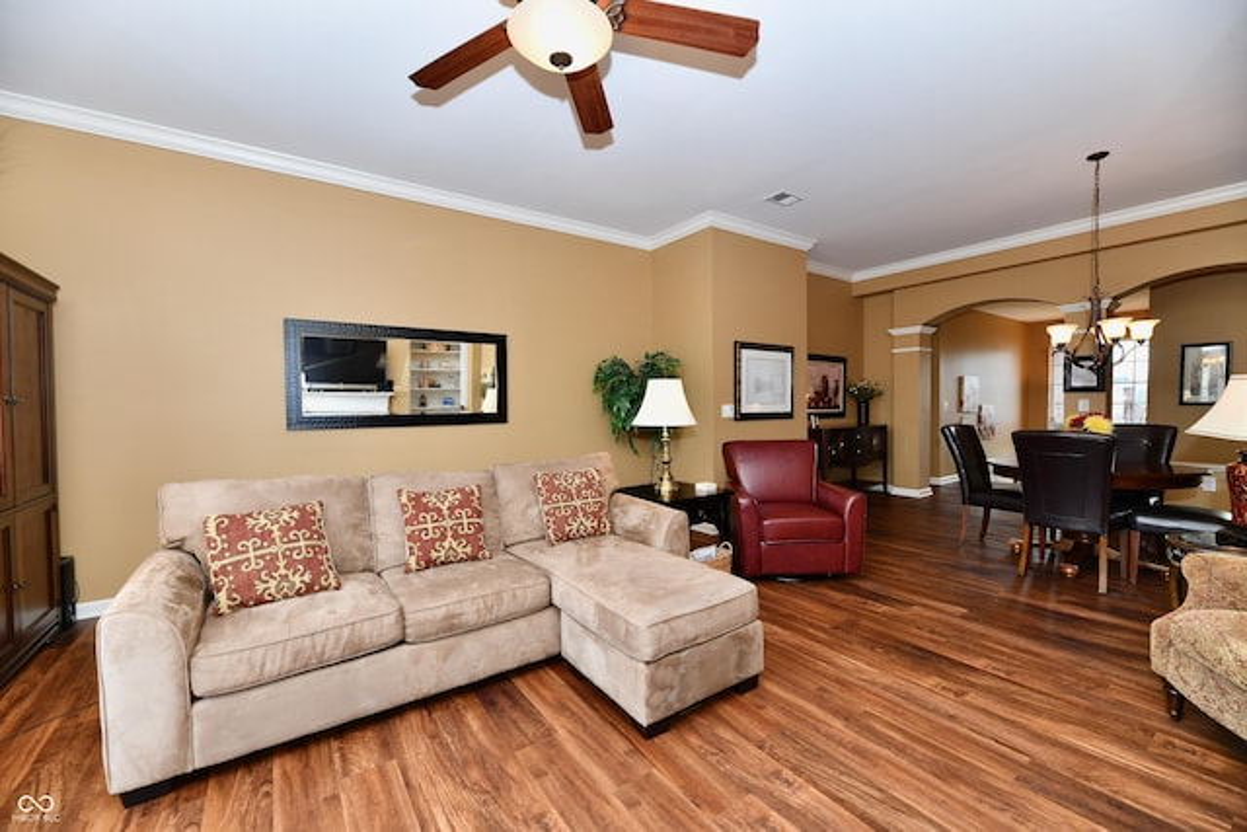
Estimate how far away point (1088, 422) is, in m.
3.69
